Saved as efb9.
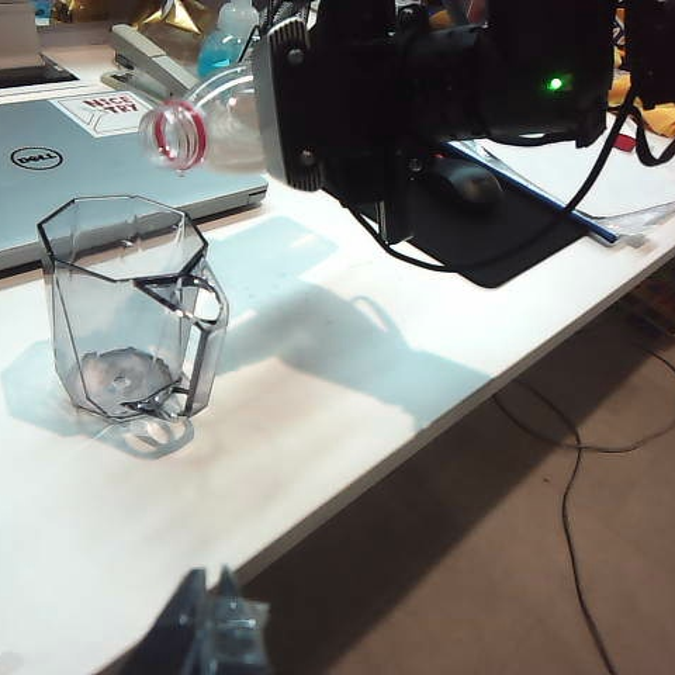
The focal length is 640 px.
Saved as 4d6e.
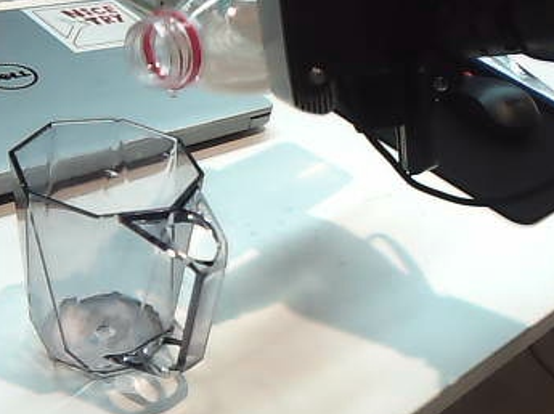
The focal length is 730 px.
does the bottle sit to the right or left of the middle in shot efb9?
left
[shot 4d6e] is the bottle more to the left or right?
left
